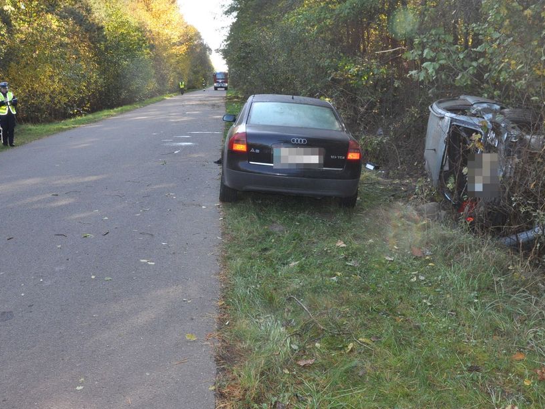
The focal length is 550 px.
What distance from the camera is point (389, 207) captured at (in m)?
7.51

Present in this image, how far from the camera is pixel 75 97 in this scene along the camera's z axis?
25.8 metres

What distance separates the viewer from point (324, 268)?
16.7ft

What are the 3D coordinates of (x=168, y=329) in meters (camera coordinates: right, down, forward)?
(-0.75, 0.90, 3.92)

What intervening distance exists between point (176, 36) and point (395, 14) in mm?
44984

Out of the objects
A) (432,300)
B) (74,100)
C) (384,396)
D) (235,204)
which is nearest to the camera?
(384,396)

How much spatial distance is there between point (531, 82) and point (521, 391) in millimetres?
2904

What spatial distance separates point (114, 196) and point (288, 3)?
1261 centimetres

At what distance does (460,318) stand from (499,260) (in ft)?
3.80

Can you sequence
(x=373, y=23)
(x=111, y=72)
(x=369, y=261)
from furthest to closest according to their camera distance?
1. (x=111, y=72)
2. (x=373, y=23)
3. (x=369, y=261)

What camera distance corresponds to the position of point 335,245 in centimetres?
575

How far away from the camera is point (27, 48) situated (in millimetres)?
20285

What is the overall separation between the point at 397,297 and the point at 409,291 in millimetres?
183

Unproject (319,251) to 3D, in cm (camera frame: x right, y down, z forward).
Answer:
(48, 48, 558)

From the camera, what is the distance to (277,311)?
4225 mm

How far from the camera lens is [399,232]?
6.23 metres

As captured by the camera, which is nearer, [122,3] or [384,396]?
[384,396]

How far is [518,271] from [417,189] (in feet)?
8.64

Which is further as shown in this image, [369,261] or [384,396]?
[369,261]

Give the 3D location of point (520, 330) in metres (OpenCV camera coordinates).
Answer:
(1.72, 0.88, 3.85)

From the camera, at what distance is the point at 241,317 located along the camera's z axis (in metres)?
4.09

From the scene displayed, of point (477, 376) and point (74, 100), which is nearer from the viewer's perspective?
point (477, 376)

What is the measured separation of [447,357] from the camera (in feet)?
11.6
